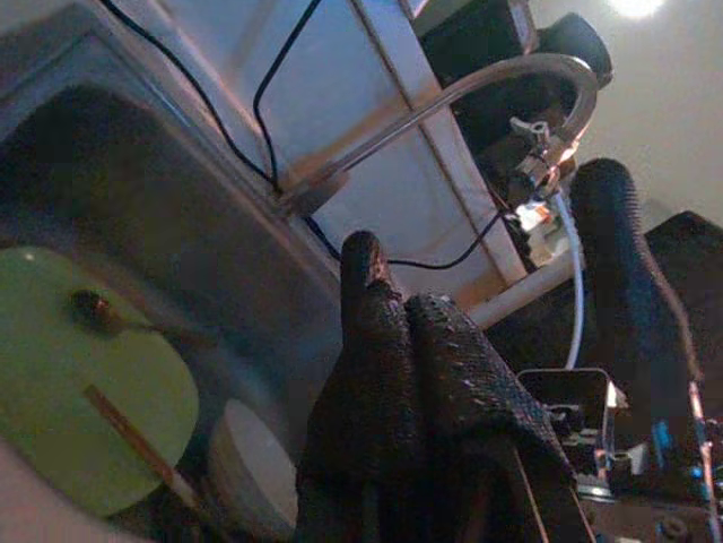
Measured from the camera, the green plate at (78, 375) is 0.366 m away.
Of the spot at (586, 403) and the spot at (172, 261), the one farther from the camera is the spot at (172, 261).
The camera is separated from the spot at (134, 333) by 0.449 m.
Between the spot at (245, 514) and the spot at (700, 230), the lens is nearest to the spot at (245, 514).
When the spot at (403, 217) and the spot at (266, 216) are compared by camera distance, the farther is the spot at (403, 217).
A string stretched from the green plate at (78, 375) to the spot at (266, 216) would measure 0.236 m.
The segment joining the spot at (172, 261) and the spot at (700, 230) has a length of 0.628 m.
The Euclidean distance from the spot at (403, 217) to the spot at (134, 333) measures 0.381 m.
